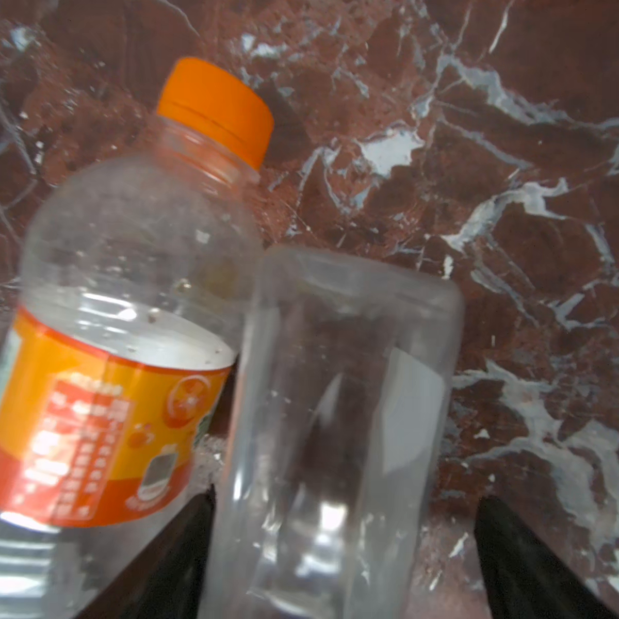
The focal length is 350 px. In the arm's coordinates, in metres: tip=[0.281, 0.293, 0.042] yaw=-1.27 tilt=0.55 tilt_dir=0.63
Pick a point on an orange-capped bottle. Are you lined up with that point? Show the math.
Orange-capped bottle: at (143, 243)
Where the gripper would land: (354, 464)
Offset right in the image ≈ -0.045 m
Offset up in the image ≈ 0.065 m
Image right, in the arm's axes = (cos(yaw), sin(yaw)) = (cos(-1.27), sin(-1.27)) = (0.296, -0.955)
Image up, in the arm's axes = (-sin(yaw), cos(yaw)) = (0.955, 0.296)
Move = offset right × image right + offset up × image up = -0.045 × (0.296, -0.955) + 0.065 × (0.955, 0.296) = (0.049, 0.062) m
Goal = tip + move = (0.281, 0.293) + (0.049, 0.062) = (0.330, 0.355) m
Distance to move = √(0.049² + 0.062²) = 0.079 m
Lined up (within 0.02 m)? 0.079 ≥ 0.02, so no
